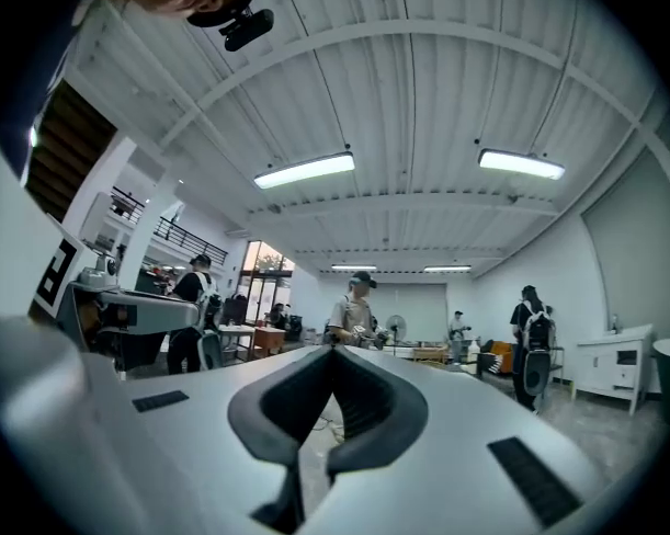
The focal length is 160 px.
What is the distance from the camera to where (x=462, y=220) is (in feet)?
7.952

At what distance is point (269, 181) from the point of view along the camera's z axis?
1.708m

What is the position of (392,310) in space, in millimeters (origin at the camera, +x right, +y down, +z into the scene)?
(1792, 1370, 4967)

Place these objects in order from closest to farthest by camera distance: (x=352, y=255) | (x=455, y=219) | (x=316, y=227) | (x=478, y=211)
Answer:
(x=478, y=211)
(x=455, y=219)
(x=316, y=227)
(x=352, y=255)

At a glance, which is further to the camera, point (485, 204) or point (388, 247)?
point (388, 247)

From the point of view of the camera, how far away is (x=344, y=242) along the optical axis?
150.50 inches

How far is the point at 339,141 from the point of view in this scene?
1.512 metres

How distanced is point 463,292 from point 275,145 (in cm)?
566.4

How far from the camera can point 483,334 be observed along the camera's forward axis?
342.0 cm

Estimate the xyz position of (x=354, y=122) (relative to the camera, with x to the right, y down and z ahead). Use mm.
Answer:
(189, -1407, 1285)

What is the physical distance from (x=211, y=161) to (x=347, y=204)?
2067mm

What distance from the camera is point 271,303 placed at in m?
6.104

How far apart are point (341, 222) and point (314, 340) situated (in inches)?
152.08

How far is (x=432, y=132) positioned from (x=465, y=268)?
11.071ft

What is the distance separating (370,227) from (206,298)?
278.7 centimetres

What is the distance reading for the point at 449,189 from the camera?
73.11 inches

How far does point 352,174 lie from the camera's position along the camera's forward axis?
194.3 cm

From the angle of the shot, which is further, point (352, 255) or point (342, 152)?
point (352, 255)

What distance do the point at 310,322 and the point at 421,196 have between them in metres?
4.821

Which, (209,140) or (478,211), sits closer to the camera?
(209,140)

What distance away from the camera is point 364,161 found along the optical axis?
1.729 m

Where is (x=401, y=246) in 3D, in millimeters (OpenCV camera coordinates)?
(1535, -489, 3618)

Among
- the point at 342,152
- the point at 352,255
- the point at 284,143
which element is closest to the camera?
the point at 342,152
